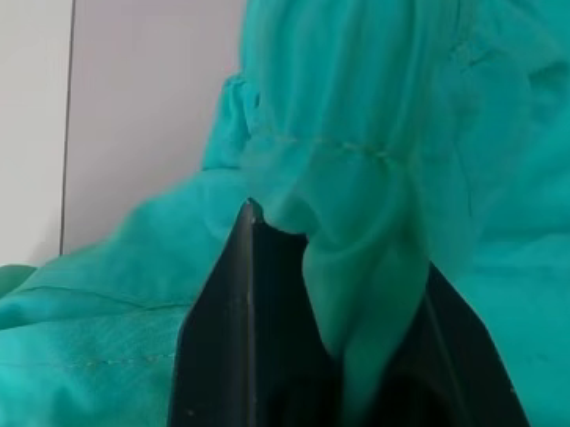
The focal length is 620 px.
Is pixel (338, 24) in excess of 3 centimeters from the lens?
Yes
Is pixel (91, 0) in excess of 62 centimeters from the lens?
No
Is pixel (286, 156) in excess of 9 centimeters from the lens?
No
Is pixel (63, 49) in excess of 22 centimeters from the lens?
Yes
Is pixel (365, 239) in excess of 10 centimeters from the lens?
No
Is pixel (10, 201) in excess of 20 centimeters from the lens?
Yes
